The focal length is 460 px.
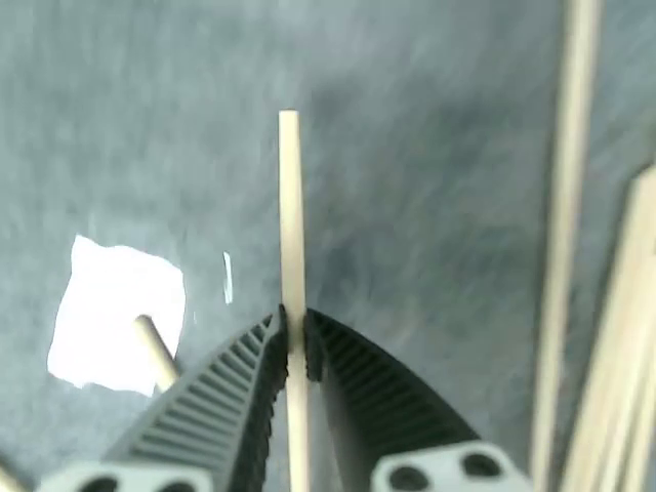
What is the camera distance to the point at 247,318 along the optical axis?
0.470ft

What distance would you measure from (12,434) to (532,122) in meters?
0.186

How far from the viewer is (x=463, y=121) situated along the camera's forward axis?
13.4 cm

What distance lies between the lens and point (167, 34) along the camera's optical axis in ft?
0.404

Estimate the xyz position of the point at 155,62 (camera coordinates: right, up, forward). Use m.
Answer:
(-0.046, 0.050, 0.125)

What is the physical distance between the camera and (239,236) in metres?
0.137

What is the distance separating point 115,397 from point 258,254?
6.4cm

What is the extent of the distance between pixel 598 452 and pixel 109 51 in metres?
0.198

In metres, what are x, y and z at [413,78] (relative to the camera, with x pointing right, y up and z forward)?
(0.025, 0.047, 0.131)

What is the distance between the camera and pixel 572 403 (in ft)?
0.521

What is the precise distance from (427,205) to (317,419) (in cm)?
7.6

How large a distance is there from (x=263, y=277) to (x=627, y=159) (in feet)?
0.381

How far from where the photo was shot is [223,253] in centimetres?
13.8

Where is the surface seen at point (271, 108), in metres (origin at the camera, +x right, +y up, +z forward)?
(-0.015, 0.039, 0.130)

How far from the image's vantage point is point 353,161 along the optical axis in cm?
13.5

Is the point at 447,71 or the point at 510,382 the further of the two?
the point at 510,382

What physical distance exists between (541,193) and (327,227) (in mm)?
66

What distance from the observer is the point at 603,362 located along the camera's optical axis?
0.151m

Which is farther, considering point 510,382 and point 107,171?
point 510,382

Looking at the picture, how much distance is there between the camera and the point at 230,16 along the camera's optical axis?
123 mm
